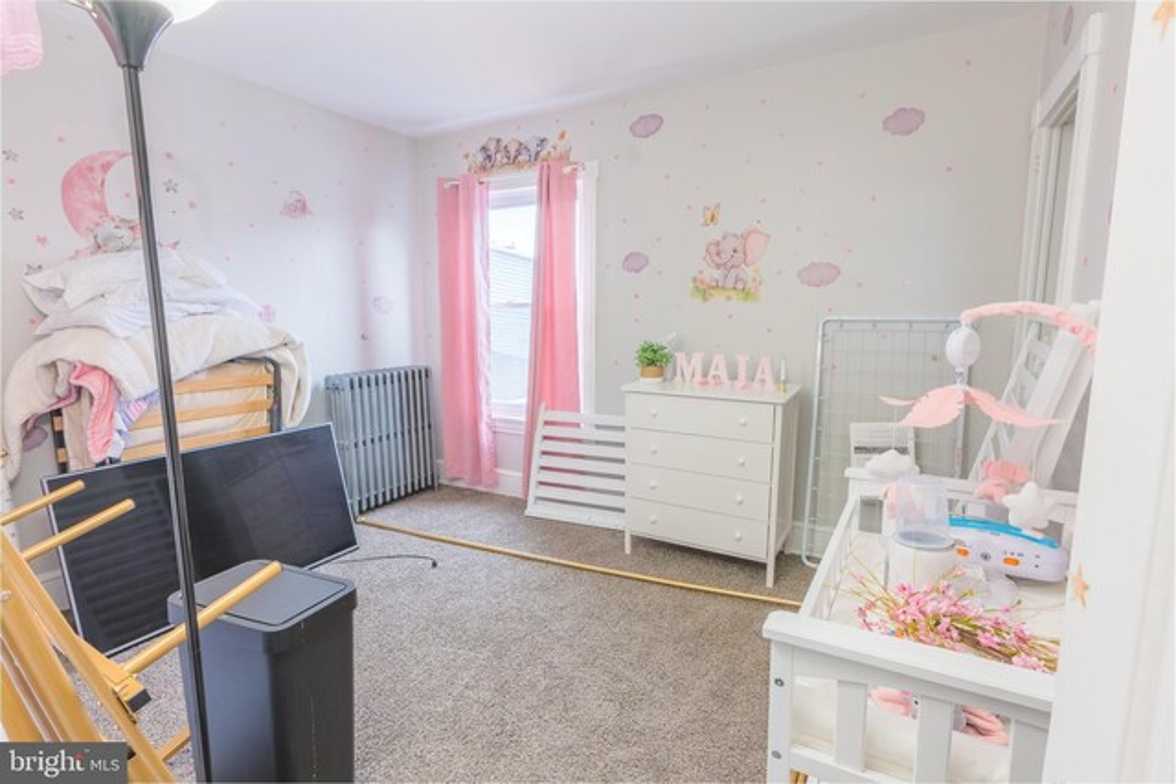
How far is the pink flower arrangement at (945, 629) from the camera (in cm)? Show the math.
Opposite edges: (859, 597), (1058, 645)
Actual span: about 29.0 cm
Span in the image = sqrt((1058 - 859)^2 + (645 - 597)^2) = 205 px
Focal length: about 580 px
Depth = focal length * actual span / span in the image = 580 * 29.0 / 205 = 82.0 cm
